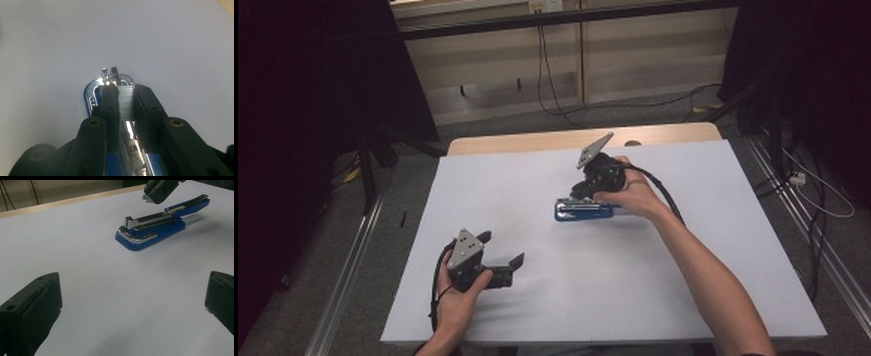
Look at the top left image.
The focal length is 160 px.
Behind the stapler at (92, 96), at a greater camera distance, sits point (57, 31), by 5 centimetres.
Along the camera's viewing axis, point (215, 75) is 20 centimetres out.
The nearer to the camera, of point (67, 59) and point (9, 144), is point (9, 144).
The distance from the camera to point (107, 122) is 7 centimetres.
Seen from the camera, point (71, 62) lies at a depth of 19 centimetres.
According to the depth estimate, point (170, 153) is 6 centimetres from the camera.
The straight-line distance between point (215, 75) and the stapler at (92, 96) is 15 centimetres.
